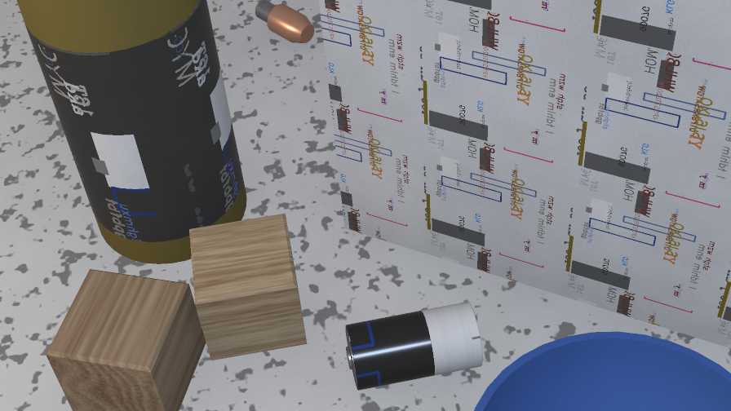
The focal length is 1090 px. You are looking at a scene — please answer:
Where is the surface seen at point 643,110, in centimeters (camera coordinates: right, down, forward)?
(9.4, -3.2, 36.9)

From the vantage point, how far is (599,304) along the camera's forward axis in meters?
0.450

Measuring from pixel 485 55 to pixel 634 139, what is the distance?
59 millimetres

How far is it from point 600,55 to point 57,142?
29.4cm

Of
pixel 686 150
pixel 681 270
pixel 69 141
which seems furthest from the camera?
pixel 69 141

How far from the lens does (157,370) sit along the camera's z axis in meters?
0.401

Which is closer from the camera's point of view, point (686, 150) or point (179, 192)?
point (686, 150)

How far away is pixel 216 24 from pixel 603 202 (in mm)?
275

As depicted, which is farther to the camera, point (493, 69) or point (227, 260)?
point (227, 260)

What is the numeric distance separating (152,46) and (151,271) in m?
0.120

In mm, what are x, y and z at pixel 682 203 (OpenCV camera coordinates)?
(114, -1, 391)

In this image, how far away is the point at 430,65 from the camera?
39.7cm

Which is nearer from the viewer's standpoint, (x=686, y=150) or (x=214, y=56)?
(x=686, y=150)

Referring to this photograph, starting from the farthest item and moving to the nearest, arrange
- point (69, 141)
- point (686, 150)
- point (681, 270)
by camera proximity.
point (69, 141) > point (681, 270) > point (686, 150)

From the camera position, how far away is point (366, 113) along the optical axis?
1.411 ft

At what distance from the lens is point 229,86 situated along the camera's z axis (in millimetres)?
563

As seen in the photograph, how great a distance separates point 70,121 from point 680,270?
0.244 meters

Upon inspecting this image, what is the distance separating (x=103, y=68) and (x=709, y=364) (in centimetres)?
24.3

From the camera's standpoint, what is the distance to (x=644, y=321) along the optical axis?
0.445 m

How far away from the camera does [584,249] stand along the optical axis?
1.412ft

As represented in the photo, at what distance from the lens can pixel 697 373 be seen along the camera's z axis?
0.387 m

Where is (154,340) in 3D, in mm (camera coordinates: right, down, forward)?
(-78, 50, 403)

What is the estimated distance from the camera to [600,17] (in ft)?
1.147
